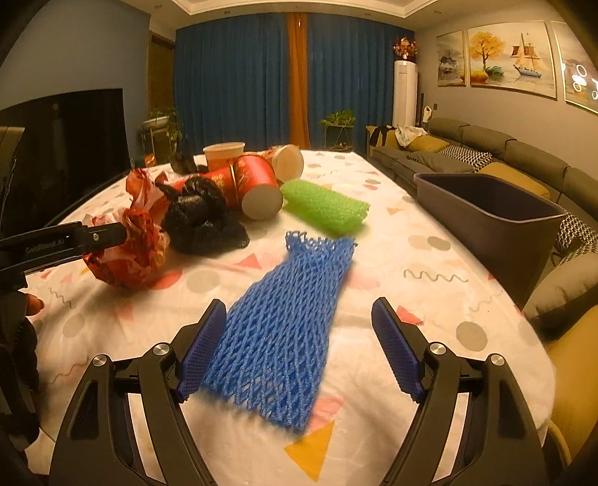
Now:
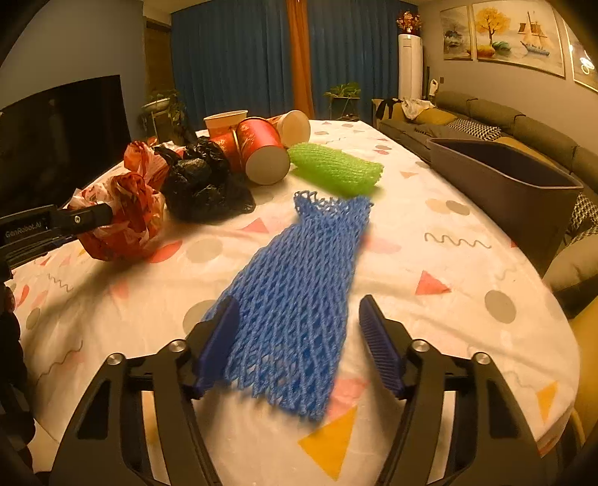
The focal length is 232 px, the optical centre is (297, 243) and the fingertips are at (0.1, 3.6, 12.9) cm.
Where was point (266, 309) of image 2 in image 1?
[259, 336]
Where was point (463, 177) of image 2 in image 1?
[446, 212]
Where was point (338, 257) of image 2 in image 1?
[322, 294]
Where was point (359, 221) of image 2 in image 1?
[343, 261]
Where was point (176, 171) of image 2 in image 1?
[177, 208]
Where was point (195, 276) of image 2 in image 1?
[195, 304]
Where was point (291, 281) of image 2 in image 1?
[281, 314]
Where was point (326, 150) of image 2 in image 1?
[317, 188]
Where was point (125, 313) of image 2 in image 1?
[130, 334]
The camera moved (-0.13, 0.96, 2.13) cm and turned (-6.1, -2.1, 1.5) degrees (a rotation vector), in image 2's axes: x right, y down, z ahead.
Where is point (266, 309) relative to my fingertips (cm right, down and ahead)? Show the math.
Match in image 1: (259, 336)
Lens distortion: small
Corrected for the turn = (259, 336) rotated by (6.1, 2.1, -1.5) degrees = (271, 309)
Disparity in x = 271 - 266 = 5 px, too small to triangulate
Depth by eye ≈ 12.1 cm
Right of the camera = (x - centre x) × depth / focal length = (266 - 297) × 12.1 / 232 = -1.6 cm
Down from the camera = (y - centre y) × depth / focal length = (309 - 243) × 12.1 / 232 = 3.4 cm
From the fingertips = (right, down, depth) - fingertips = (-1.6, 3.4, 12.1) - (0.1, 3.6, 12.9) = (-1.7, -0.2, -0.8) cm
Would closing now pinch that exact spot? yes
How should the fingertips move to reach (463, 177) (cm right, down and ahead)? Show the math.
Match in image 1: (446, 212)
Lens distortion: too large to triangulate
Depth by eye ≈ 22.6 cm
Right of the camera ≈ 20.8 cm
Down from the camera ≈ -8.3 cm
From the fingertips = (right, down, depth) - fingertips = (20.8, -8.3, 22.6) - (0.1, 3.6, 12.9) = (20.7, -11.9, 9.7) cm
Would closing now pinch that exact spot? no
